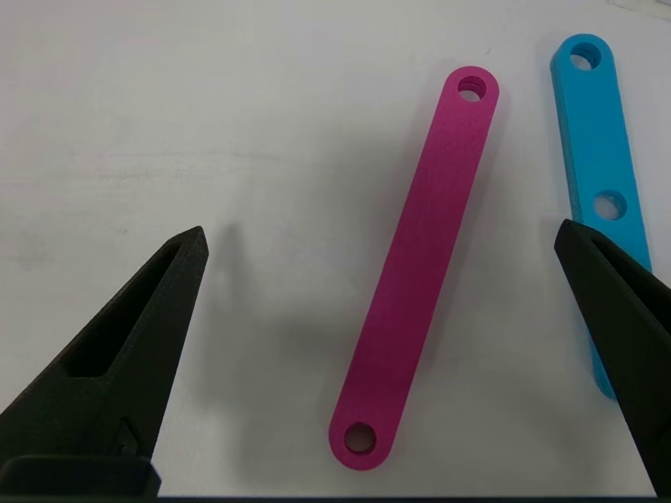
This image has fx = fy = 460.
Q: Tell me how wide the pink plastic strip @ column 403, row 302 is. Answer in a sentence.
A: Side to side, the width of the pink plastic strip @ column 403, row 302 is about 0.7 inches.
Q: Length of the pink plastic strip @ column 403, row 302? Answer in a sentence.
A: Based on the photo, the length of the pink plastic strip @ column 403, row 302 is estimated at 5.1 inches.
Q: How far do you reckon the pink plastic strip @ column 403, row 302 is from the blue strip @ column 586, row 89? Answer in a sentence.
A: Between the pink plastic strip @ column 403, row 302 and the blue strip @ column 586, row 89, the distance is 3.6 inches.
